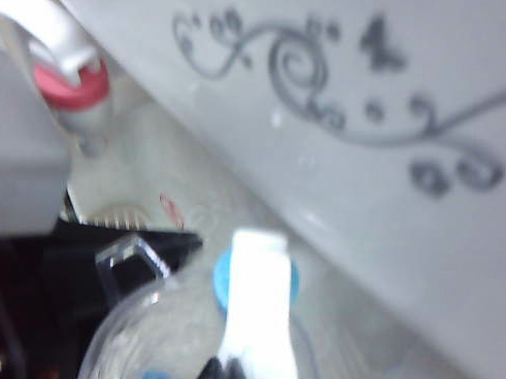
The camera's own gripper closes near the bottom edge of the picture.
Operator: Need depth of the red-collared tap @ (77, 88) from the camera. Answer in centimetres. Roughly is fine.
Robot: About 17 cm.
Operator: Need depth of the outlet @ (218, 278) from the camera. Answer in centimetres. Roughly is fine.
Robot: About 13 cm.
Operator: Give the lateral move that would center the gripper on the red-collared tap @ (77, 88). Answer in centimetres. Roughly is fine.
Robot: 6 cm to the left.
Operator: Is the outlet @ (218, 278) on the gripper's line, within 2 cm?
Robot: Yes.
